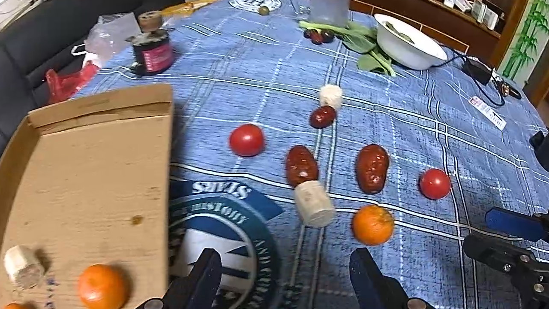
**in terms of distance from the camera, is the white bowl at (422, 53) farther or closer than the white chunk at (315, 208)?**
farther

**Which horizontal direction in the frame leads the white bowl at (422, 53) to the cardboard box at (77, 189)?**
left

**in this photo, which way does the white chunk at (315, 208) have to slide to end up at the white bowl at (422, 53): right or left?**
right

